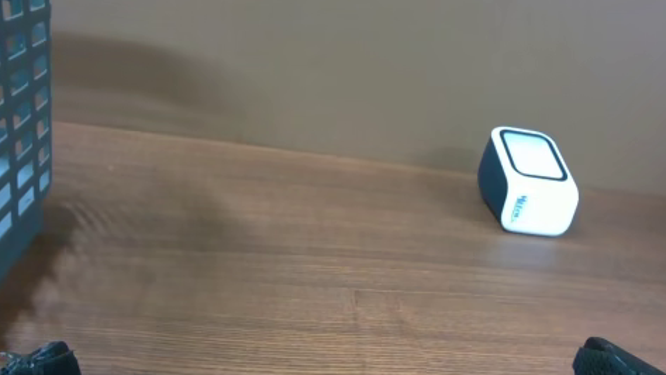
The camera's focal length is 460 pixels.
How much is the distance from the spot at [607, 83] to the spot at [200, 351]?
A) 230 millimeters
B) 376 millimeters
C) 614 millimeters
C
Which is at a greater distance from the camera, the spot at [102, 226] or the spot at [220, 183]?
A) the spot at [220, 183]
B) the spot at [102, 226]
A
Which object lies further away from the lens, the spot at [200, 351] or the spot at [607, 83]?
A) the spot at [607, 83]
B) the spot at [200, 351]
A
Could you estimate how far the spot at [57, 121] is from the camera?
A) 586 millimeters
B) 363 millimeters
A
